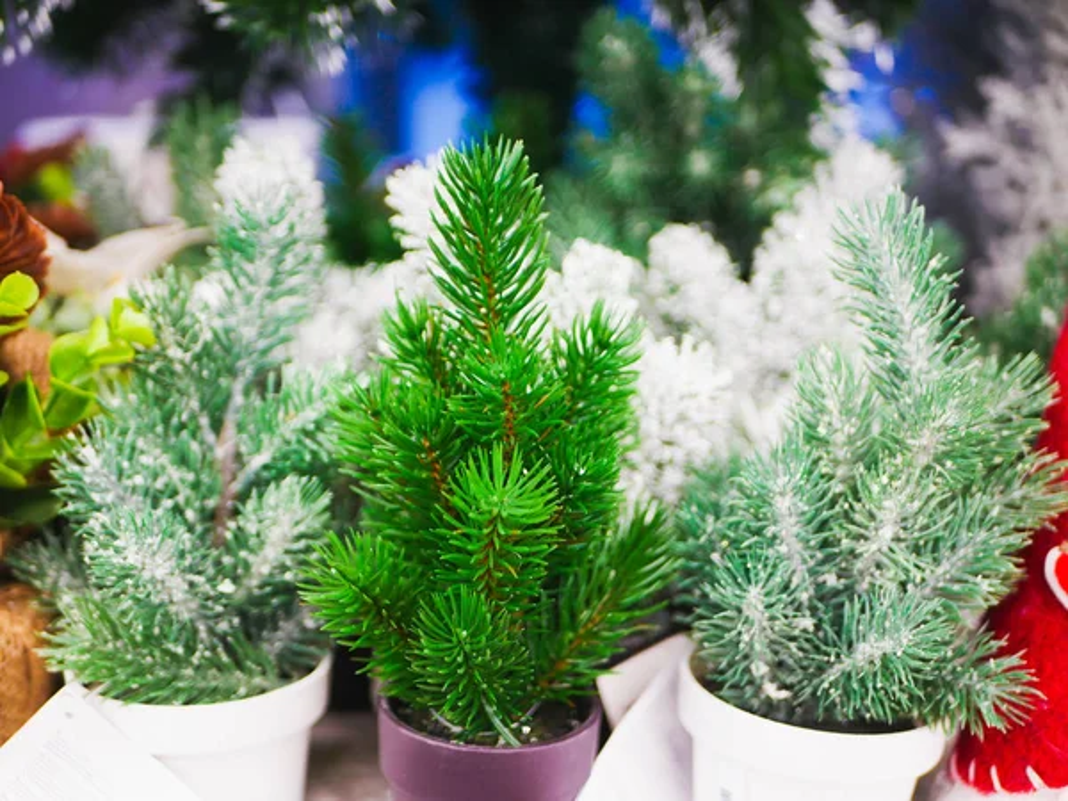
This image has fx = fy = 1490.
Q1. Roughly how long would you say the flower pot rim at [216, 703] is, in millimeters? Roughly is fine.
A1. 114

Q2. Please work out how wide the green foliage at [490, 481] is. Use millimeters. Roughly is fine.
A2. 121

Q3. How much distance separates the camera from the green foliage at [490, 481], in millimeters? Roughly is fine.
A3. 536

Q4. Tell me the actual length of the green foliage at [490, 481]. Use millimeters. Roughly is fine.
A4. 225

